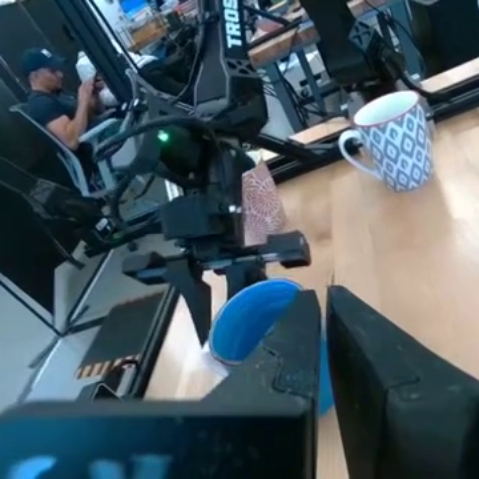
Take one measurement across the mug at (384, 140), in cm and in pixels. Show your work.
Actual size ~ 12.0 cm
Edge pixels: (375, 99), (395, 190)
Size in the image = sqrt((395 - 375)**2 + (190 - 99)**2) = 93 px
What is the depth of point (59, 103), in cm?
284.8
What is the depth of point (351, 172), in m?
0.669
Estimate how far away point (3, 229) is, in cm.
281.4
